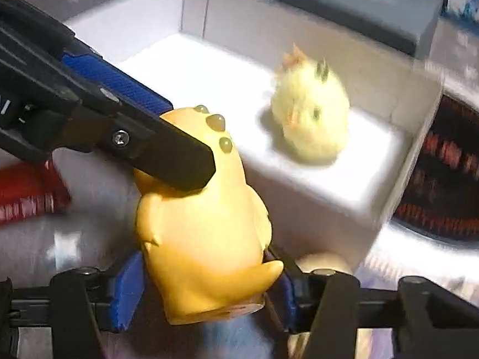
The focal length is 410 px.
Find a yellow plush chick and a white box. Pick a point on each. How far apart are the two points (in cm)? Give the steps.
Yellow plush chick: pixel (307, 114), depth ~ 28.2 cm
White box: pixel (313, 207), depth ~ 20.3 cm
Offset in the image plane ~ 5.7 cm
Depth offset = 28.2 - 20.3 = 7.9 cm
Straight-line distance = sqrt(offset in the image plane**2 + depth offset**2) = sqrt(5.7**2 + 7.9**2) = 9.7 cm
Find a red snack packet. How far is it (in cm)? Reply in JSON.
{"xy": [4, 202], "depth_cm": 23.8}
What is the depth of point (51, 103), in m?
0.089
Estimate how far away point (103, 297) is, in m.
0.101
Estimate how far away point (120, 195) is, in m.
0.277
